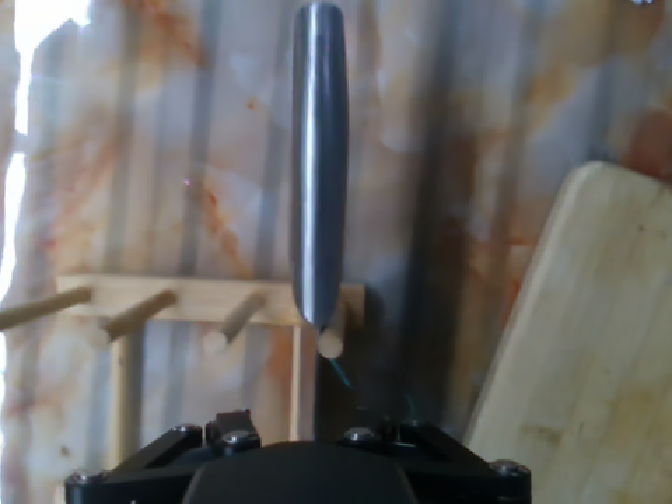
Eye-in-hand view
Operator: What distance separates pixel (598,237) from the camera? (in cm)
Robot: I'd say 30.5 centimeters.
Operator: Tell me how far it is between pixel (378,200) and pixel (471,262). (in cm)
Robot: I'd say 5.7 centimeters.
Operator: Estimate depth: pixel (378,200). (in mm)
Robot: Maybe 325 millimeters.
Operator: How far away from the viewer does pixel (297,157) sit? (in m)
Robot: Roughly 0.228 meters.
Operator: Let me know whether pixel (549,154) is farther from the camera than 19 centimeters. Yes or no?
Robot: Yes
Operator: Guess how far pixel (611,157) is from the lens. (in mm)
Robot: 321 millimeters from the camera.
